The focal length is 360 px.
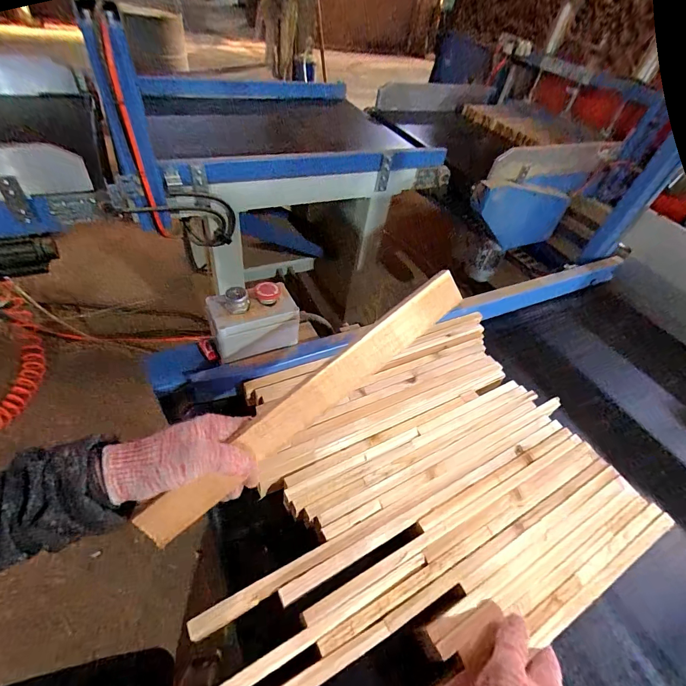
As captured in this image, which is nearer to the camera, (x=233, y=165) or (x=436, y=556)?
(x=436, y=556)

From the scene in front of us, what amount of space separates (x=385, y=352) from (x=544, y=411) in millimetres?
338

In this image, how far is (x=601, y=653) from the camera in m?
0.420

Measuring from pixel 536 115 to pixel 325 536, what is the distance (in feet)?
7.408

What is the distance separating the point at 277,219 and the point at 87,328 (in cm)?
103.0

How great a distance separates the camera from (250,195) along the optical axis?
1093 mm

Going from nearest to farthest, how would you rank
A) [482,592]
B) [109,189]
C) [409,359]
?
1. [482,592]
2. [409,359]
3. [109,189]

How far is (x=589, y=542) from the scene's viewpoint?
458 millimetres

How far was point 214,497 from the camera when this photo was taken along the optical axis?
38.4 centimetres

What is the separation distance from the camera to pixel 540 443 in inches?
21.70

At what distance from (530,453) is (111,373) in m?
1.662

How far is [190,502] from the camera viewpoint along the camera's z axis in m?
0.376

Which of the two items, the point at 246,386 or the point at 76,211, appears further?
the point at 76,211

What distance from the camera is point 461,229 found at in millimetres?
1804

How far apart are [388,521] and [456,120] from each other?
234.0 centimetres

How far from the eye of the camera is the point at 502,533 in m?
0.454

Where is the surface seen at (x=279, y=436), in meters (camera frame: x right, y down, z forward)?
(-0.071, 0.105, 0.401)

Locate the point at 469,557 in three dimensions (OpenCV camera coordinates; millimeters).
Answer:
(152, 258, 430)

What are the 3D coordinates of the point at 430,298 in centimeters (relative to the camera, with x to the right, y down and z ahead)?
(11.2, -5.8, 46.0)

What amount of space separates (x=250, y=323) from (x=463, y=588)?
1.404 ft

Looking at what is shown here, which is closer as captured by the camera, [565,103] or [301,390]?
[301,390]

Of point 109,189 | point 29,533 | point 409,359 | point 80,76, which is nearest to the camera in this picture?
point 29,533

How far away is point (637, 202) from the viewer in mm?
847
